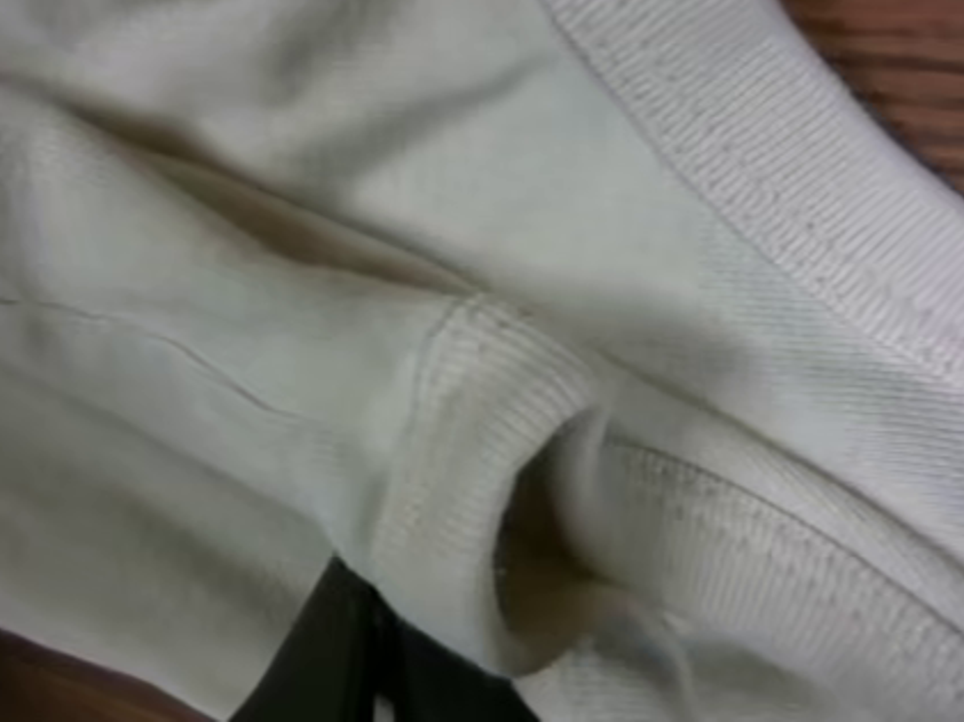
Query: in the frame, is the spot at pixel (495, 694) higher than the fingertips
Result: No.
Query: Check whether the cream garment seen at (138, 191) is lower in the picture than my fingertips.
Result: No.
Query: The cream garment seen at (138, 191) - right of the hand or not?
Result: No.
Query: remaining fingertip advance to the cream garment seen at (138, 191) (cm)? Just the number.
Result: 1.9
